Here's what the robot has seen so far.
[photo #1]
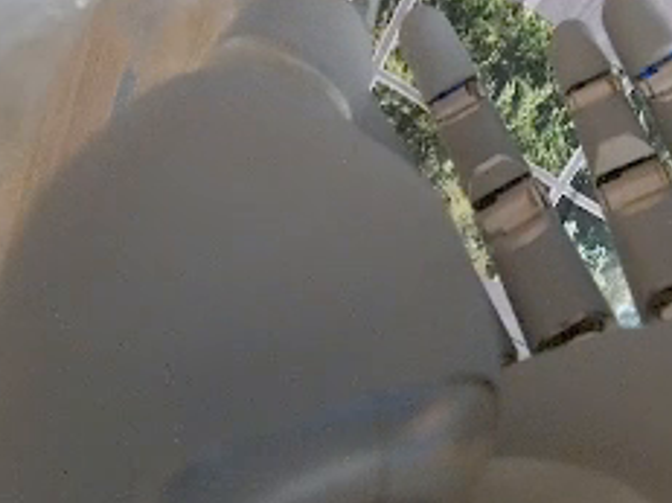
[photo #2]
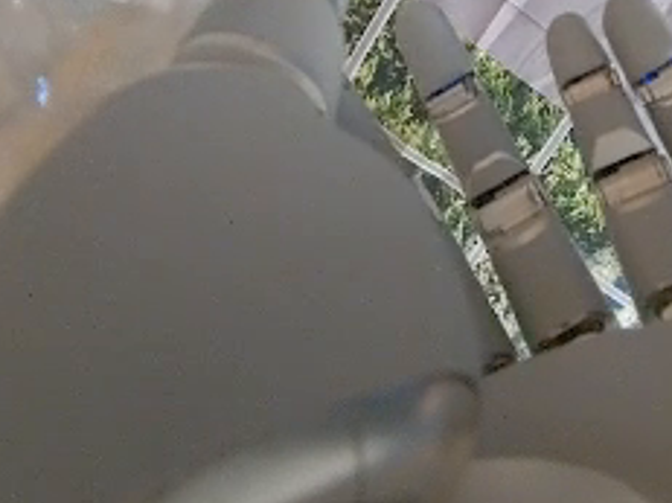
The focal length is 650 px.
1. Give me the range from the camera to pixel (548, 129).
approx. 59.2cm
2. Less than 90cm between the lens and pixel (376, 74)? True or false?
true
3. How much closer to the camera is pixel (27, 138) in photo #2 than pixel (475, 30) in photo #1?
22.5cm
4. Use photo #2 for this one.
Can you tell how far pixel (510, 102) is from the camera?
approx. 59.1cm
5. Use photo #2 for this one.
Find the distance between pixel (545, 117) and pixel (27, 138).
approx. 43.5cm
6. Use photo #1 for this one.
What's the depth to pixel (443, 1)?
approx. 52.9cm
